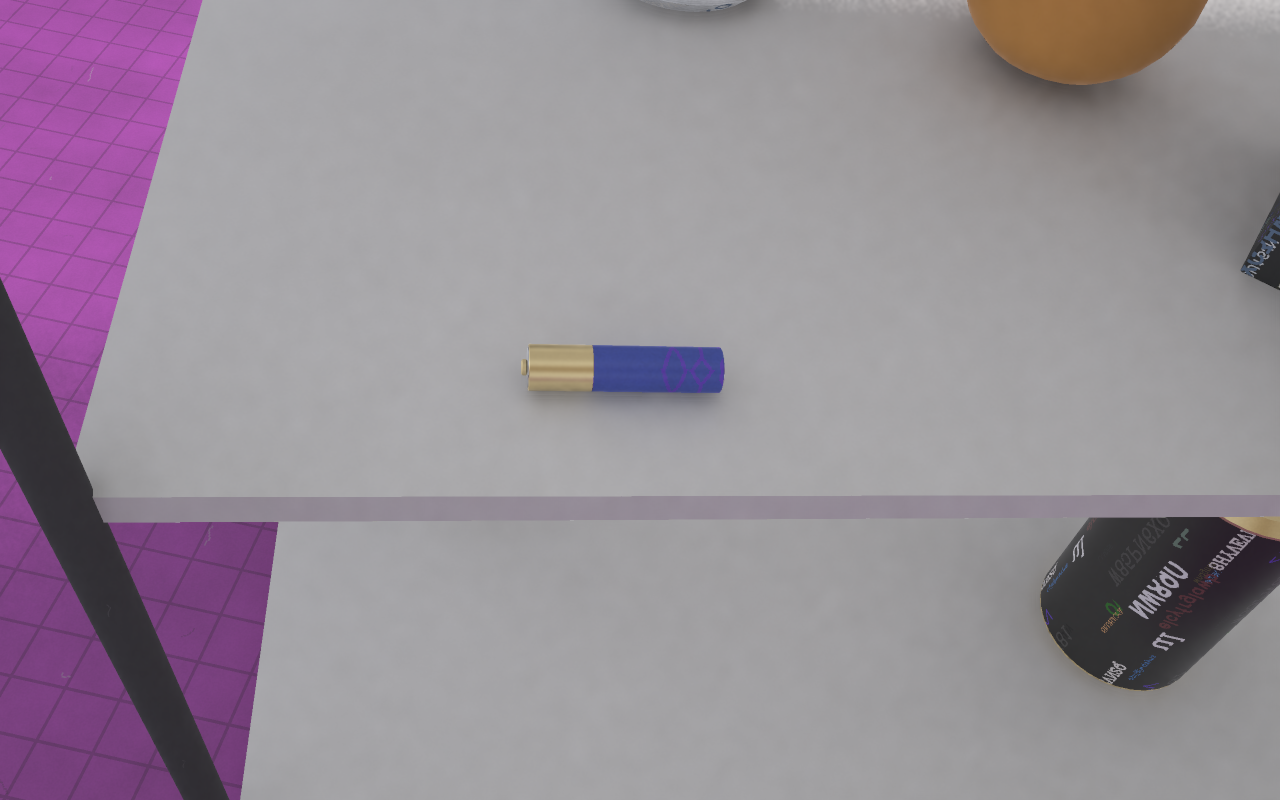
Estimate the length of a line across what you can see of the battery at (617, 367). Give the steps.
True span ≈ 4.5 cm
Endpoints: (521, 366), (724, 370)
Span in pixels = √((724 - 521)² + (370 - 366)²) = 203 px
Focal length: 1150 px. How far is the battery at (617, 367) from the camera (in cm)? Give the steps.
Depth = focal length · true span / span in pixels = 1150 · 4.5 / 203 = 25.5 cm
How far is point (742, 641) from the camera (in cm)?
46.7
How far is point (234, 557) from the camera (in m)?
0.475
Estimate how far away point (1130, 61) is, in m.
0.334
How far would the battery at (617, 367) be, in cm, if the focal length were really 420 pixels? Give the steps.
Depth = focal length · true span / span in pixels = 420 · 4.5 / 203 = 9.3 cm
